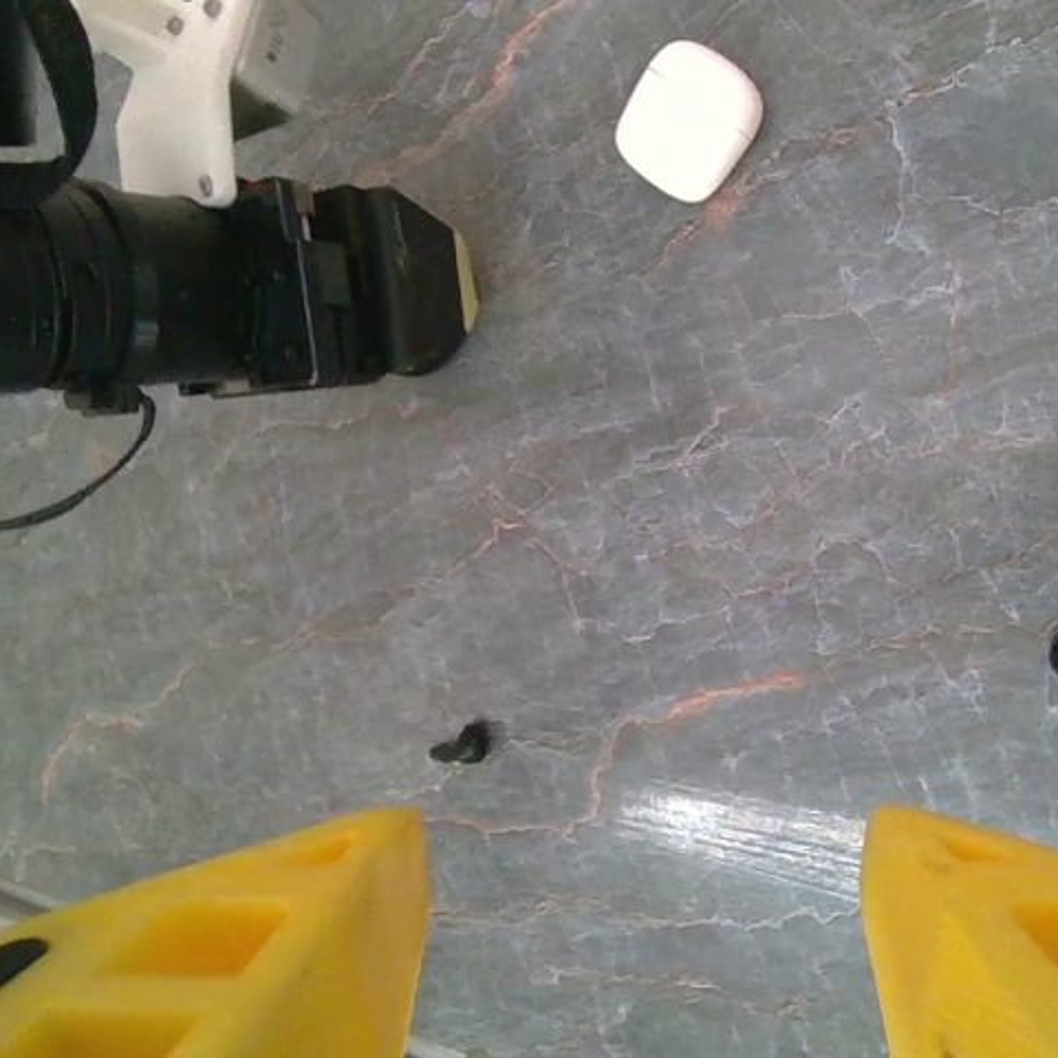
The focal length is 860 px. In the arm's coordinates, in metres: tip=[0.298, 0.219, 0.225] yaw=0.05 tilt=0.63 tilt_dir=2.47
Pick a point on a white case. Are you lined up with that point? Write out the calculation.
White case: at (688, 122)
Going straight down, the gripper lands at: (954, 599)
Gap right in the image: about -0.082 m
Gap up in the image: about 0.158 m
Image right, in the arm's axes = (cos(yaw), sin(yaw)) = (cos(0.05), sin(0.05)) = (0.999, 0.050)
Image up, in the arm's axes = (-sin(yaw), cos(yaw)) = (-0.050, 0.999)
Move = gap right * image right + gap up * image up = -0.082 * (0.999, 0.050) + 0.158 * (-0.050, 0.999) = (-0.090, 0.154) m
Target = tip + move = (0.298, 0.219) + (-0.090, 0.154) = (0.208, 0.373) m
Length of the move = sqrt((-0.090)^2 + 0.154^2) = 0.178 m
Lined up (within 0.02 m)? 0.178 >= 0.02, so no
